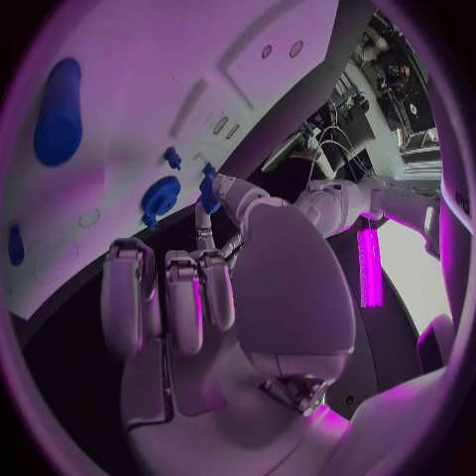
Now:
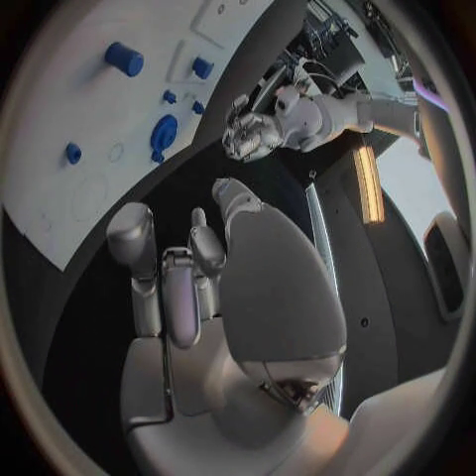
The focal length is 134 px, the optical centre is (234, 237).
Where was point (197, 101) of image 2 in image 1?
[209, 164]
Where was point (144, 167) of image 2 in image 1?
[131, 227]
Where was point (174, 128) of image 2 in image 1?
[173, 194]
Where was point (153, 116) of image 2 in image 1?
[147, 176]
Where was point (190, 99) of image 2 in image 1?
[201, 162]
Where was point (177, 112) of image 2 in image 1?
[181, 175]
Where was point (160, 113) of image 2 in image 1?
[157, 174]
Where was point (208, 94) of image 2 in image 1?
[223, 158]
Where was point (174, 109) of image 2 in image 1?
[177, 171]
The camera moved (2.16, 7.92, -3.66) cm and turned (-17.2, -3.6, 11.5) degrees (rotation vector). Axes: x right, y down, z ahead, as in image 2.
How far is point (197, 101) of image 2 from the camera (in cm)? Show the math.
Same point in image 1: (209, 164)
Lens distortion: too large to triangulate
Depth by eye ≈ 22.9 cm
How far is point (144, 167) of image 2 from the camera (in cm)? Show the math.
Same point in image 1: (131, 227)
Lens distortion: too large to triangulate
Depth by eye ≈ 21.7 cm
